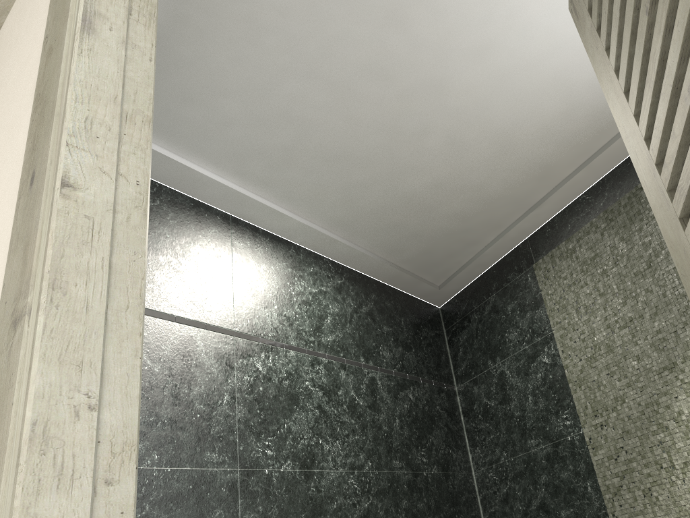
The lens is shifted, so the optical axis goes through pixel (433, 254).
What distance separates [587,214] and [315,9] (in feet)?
6.10

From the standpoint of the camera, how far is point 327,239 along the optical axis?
3.19 meters

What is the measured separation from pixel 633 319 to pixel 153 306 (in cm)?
214

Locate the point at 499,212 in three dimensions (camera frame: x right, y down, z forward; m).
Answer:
(0.38, -0.24, 3.34)

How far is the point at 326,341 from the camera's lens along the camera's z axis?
10.0 feet

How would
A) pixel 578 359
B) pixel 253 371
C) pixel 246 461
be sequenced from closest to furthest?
pixel 246 461, pixel 253 371, pixel 578 359

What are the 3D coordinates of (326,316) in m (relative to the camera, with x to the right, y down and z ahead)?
(-0.57, 0.33, 3.14)

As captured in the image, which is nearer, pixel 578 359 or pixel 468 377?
pixel 578 359

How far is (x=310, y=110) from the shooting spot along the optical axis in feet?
7.70

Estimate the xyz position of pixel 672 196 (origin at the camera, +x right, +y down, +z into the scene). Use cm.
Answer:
(48, -12, 118)

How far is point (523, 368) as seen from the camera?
3.52 metres

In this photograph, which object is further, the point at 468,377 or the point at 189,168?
the point at 468,377

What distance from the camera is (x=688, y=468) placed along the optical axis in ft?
8.38

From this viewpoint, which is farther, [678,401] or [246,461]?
[678,401]

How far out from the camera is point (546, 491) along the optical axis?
326 cm

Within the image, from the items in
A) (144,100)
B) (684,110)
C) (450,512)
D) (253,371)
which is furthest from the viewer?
(450,512)

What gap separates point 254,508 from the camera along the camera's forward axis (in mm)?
2280

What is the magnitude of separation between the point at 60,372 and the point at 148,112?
0.54 metres

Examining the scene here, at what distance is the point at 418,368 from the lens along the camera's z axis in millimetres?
3745

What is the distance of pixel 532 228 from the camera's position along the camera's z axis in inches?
138

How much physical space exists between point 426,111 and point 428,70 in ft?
0.76

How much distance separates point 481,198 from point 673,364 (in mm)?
1254

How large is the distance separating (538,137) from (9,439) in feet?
7.92
